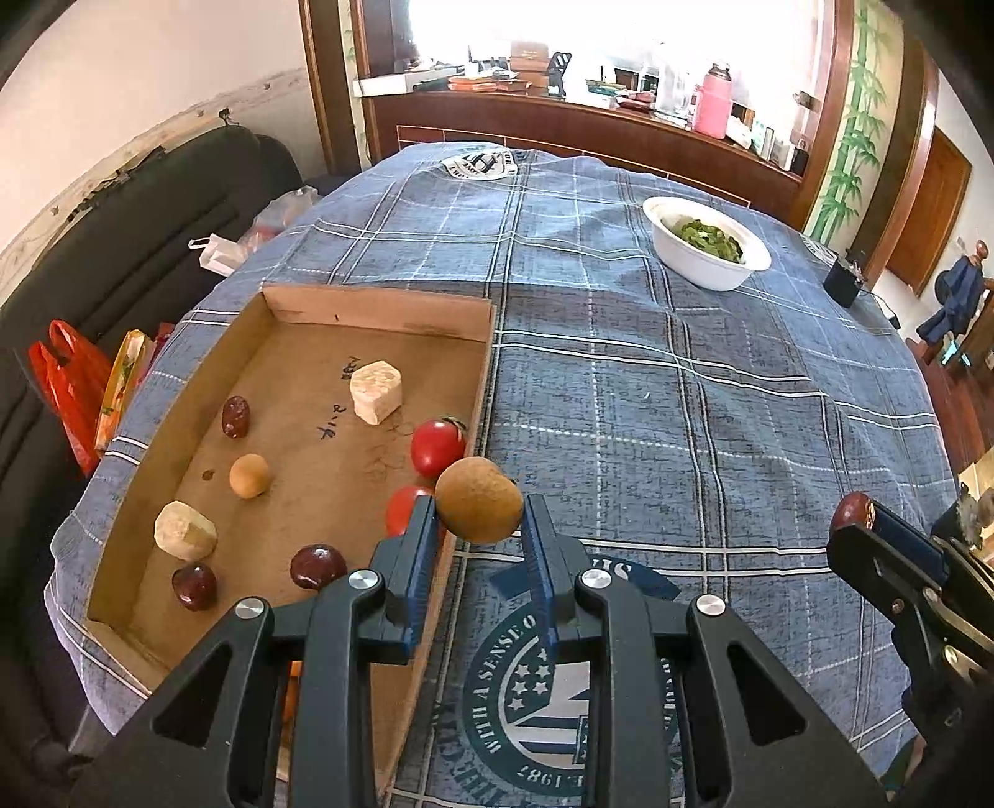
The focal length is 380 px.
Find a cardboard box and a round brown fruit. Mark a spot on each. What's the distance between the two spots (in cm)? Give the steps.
Cardboard box: at (291, 352), depth: about 28.0 cm
Round brown fruit: at (478, 503), depth: about 10.9 cm
Gap across the image: about 16.6 cm
Depth gap = 28.0 - 10.9 = 17.1 cm
Straight-line distance = sqrt(gap across the image^2 + depth gap^2) = sqrt(16.6^2 + 17.1^2) = 23.8 cm
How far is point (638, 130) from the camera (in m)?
0.598
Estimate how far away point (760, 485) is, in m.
0.209
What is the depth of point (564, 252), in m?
0.363
